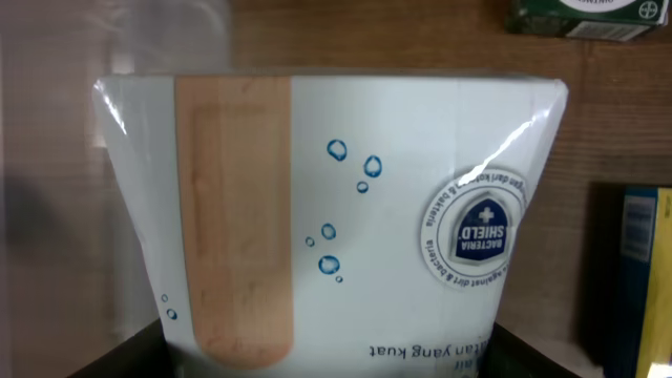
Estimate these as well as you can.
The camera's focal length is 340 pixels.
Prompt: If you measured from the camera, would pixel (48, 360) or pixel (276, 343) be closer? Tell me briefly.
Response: Looks like pixel (276, 343).

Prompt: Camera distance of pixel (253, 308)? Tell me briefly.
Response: Maybe 0.071 metres.

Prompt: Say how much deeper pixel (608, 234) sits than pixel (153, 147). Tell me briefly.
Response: I'd say 0.132 metres.

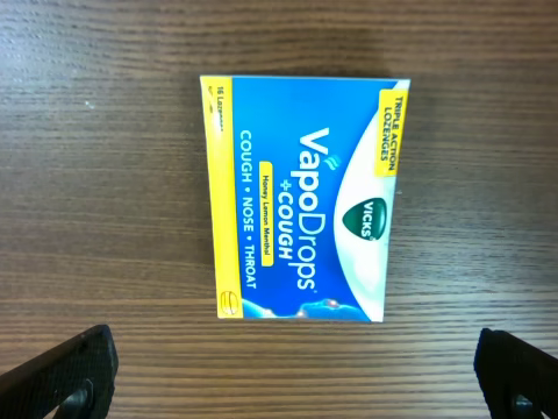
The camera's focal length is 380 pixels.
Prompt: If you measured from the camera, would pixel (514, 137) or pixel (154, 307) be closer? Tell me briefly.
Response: Looks like pixel (514, 137).

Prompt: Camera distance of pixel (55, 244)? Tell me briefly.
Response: Maybe 0.209 metres.

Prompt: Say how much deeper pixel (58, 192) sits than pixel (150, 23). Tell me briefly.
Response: I'd say 0.031 metres.

